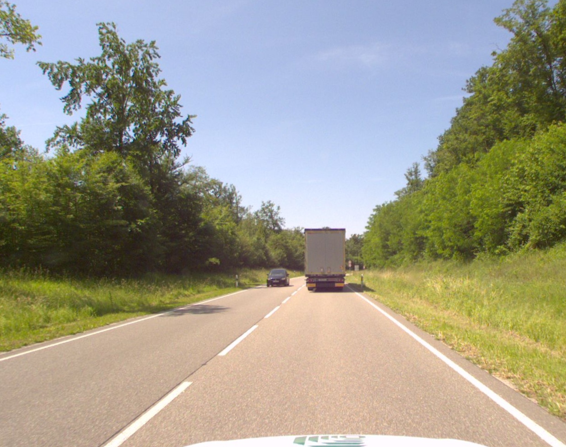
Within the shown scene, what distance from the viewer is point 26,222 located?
73.7 ft

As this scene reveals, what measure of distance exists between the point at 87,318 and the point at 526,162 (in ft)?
68.6

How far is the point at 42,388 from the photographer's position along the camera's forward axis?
5.92 meters

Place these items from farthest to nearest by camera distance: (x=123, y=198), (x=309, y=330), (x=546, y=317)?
(x=123, y=198) > (x=309, y=330) > (x=546, y=317)

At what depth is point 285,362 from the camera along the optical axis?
276 inches

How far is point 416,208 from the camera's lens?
4633 centimetres

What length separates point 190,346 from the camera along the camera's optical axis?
8.87 meters

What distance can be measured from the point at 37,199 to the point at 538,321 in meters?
23.8

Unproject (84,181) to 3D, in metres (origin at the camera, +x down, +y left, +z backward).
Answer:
(-2.14, 10.60, -25.65)

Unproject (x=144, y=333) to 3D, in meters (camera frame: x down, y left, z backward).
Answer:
(2.65, 3.28, -10.87)

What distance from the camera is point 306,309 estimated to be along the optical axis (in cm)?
1597

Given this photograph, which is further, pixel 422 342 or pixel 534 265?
pixel 534 265

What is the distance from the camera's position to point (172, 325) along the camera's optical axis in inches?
488

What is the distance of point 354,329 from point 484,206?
16290mm

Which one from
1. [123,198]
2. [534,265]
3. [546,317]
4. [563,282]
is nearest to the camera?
[546,317]

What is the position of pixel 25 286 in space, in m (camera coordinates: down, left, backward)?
(2.60, 10.29, -18.94)

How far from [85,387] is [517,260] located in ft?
60.6

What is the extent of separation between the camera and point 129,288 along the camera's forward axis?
22.9 meters

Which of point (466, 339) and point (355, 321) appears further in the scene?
point (355, 321)

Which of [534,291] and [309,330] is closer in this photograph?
[309,330]

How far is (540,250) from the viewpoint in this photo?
1926cm

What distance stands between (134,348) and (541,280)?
44.1 feet

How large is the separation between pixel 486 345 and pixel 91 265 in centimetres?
2673
